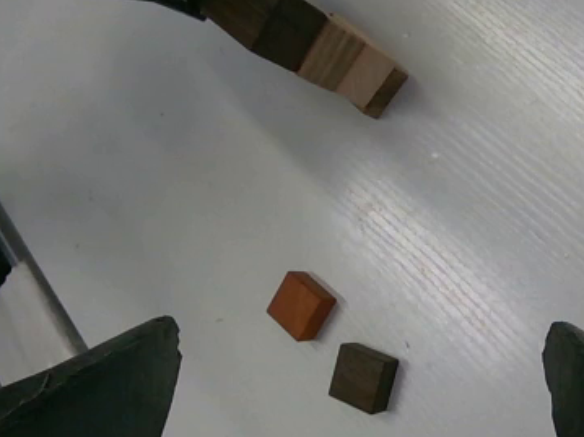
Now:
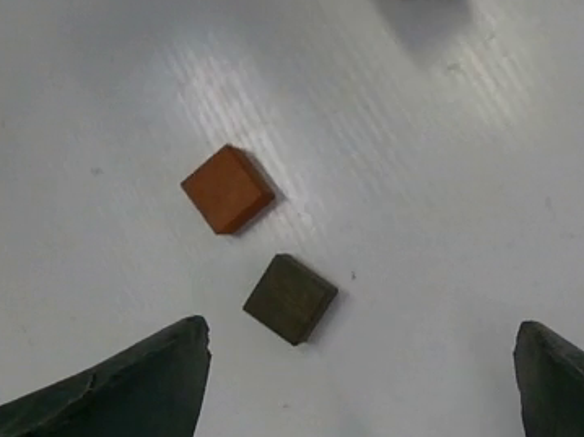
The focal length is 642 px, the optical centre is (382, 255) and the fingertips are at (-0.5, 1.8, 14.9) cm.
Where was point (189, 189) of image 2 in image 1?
[273, 313]
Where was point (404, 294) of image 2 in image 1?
[448, 349]
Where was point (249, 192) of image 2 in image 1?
[311, 301]
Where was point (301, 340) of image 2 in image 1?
[379, 409]
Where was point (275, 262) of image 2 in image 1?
[342, 350]
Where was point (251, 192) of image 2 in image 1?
[312, 300]
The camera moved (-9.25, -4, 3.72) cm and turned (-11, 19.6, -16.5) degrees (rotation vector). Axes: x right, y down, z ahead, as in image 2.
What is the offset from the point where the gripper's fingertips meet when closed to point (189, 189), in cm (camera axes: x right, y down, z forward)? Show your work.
Same point in image 1: (273, 313)
Lens distortion: small
With the camera's turn undone = (273, 313) rotated by (11, -19.6, 16.5) degrees = (28, 116)
Disparity in x = 28 - 189 = -161 px
Pixels from centre = 28 - 382 = -354 px
Depth = (focal length * move right - pixels from centre * move ahead) / disparity = (642 * (-9.25) - (-354) * 3.72) / (-161) = (-5938.5 - (-1316.88)) / (-161) = -4621.62 / (-161) = 28.7 cm
Right of the camera = (x - centre x) * depth / focal length = (189 - 382) * 28.7 / 642 = -8.6 cm
Down from the camera = (y - centre y) * depth / focal length = (189 - 255) * 28.7 / 642 = -3.0 cm
From the fingertips = (right, down, depth) - fingertips = (-8.6, -3.0, 28.7) - (-0.5, 1.8, 14.9) = (-8.1, -4.8, 13.8) cm
Would the fingertips close on that exact spot? no
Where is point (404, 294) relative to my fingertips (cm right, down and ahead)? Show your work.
Same point in image 1: (448, 349)
Lens distortion: small
With the camera's turn undone = (448, 349) rotated by (11, -19.6, 16.5) degrees = (216, 209)
Disparity in x = 216 - 404 = -188 px
Pixels from centre = 216 - 382 = -166 px
Depth = (focal length * move right - pixels from centre * move ahead) / disparity = (642 * (-9.25) - (-166) * 3.72) / (-188) = (-5938.5 - (-617.52)) / (-188) = -5320.98 / (-188) = 28.3 cm
Right of the camera = (x - centre x) * depth / focal length = (404 - 382) * 28.3 / 642 = 1.0 cm
Down from the camera = (y - centre y) * depth / focal length = (294 - 255) * 28.3 / 642 = 1.7 cm
From the fingertips = (right, down, depth) - fingertips = (1.0, 1.7, 28.3) - (-0.5, 1.8, 14.9) = (1.5, -0.1, 13.4) cm
Would the fingertips close on that exact spot? no
